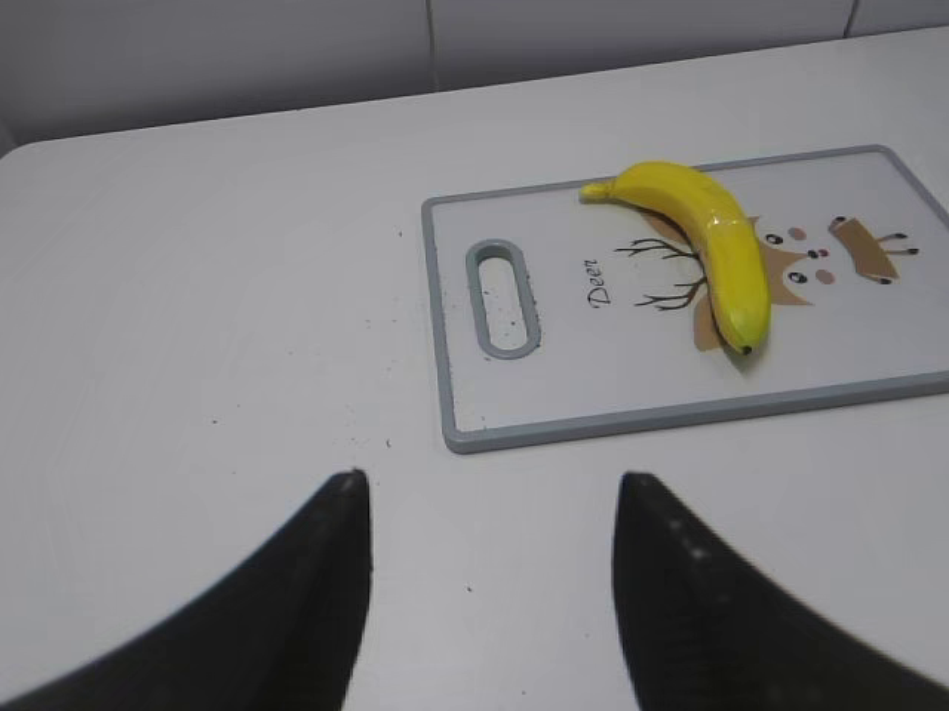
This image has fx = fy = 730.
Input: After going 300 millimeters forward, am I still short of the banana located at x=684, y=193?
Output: yep
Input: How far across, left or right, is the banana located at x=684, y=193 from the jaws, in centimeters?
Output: right 13.6 centimeters
